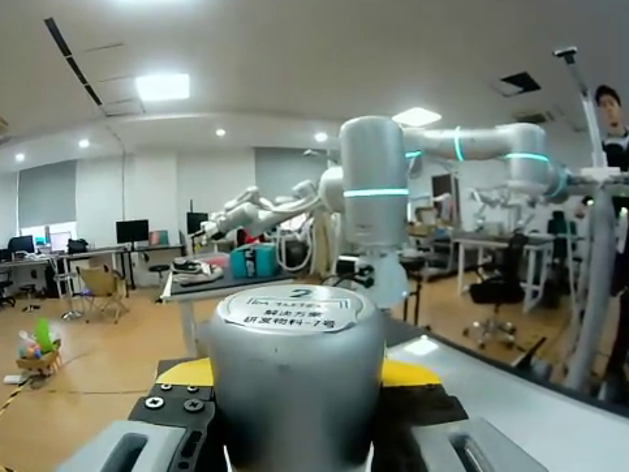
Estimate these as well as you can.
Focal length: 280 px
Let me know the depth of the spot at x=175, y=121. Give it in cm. Roughly 329.6 centimetres from the viewpoint.
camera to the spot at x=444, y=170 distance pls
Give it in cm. Looks like 533.8 centimetres.
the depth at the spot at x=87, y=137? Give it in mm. Roughly 2908 millimetres from the viewpoint.
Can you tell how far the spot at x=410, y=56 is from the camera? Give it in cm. The camera is 222.8 centimetres from the spot at x=410, y=56.
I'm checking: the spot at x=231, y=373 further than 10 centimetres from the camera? No.
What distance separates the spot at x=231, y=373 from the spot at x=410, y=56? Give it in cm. Somewhere around 301.2 centimetres.
